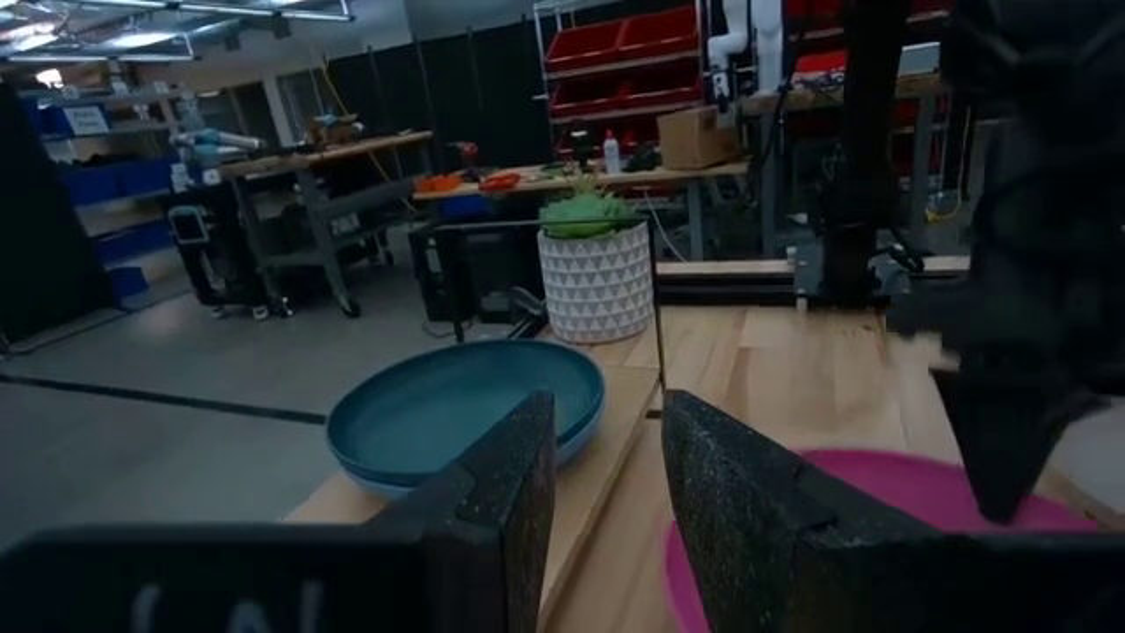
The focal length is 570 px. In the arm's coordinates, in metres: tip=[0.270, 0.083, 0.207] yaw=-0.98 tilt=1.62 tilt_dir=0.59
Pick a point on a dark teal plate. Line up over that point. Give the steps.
Dark teal plate: pixel (466, 408)
Going straight down, the gripper lands: below the image
Error right in the image ≈ -0.110 m
Error up in the image ≈ 0.311 m
Image right, in the arm's axes = (cos(yaw), sin(yaw)) = (cos(-0.98), sin(-0.98)) = (0.557, -0.830)
Image up, in the arm's axes = (-sin(yaw), cos(yaw)) = (0.830, 0.557)
Move = error right × image right + error up × image up = -0.110 × (0.557, -0.830) + 0.311 × (0.830, 0.557) = (0.197, 0.265) m
Target = tip + move = (0.270, 0.083) + (0.197, 0.265) = (0.467, 0.348) m
Length of the move = √(0.197² + 0.265²) = 0.330 m
Already lined up (within 0.02 m)? 0.330 ≥ 0.02, so no
